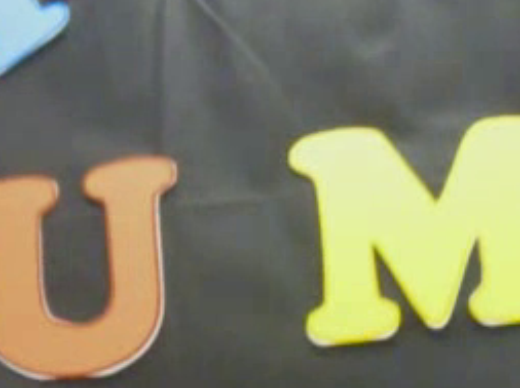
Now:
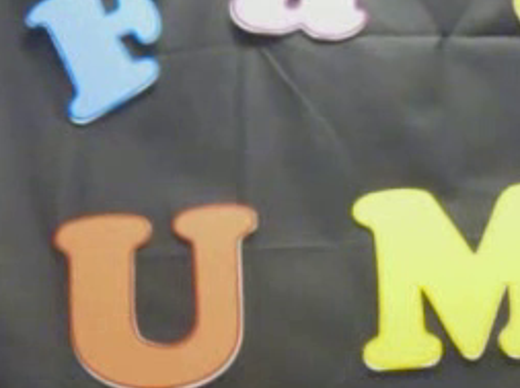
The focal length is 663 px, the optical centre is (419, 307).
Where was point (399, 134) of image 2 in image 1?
[343, 67]
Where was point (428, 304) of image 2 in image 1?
[382, 264]
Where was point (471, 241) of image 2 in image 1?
[432, 187]
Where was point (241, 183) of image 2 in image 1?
[159, 133]
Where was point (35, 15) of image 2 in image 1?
out of view
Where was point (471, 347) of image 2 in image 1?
[436, 314]
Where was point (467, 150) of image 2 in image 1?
[424, 82]
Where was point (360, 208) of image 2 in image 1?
[298, 153]
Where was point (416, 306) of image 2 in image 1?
[367, 267]
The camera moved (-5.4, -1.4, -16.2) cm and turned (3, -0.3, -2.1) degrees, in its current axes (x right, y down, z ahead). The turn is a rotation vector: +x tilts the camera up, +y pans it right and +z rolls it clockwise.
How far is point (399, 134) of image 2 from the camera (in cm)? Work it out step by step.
Same point in image 1: (343, 67)
Lens distortion: too large to triangulate
Depth ≈ 99.0 cm
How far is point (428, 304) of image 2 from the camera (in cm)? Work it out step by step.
Same point in image 1: (382, 264)
Lens distortion: too large to triangulate
Depth ≈ 97.2 cm
